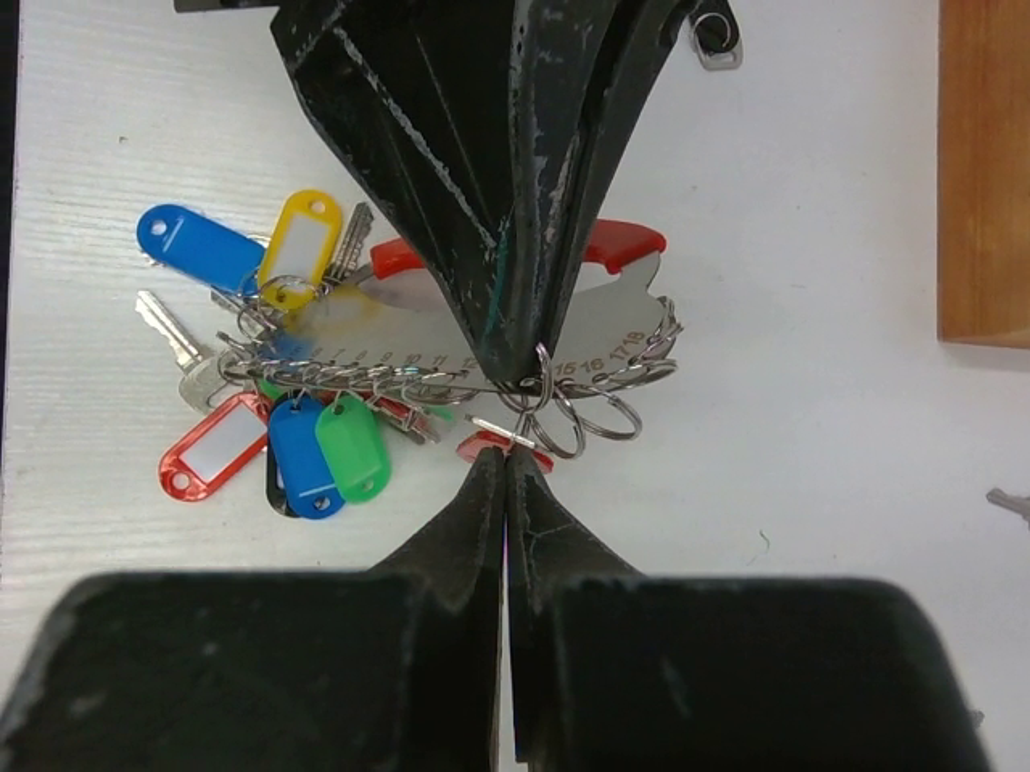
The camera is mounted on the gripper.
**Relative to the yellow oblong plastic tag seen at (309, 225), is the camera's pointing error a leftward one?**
No.

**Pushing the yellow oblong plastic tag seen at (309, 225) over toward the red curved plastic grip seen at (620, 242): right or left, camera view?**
Right.

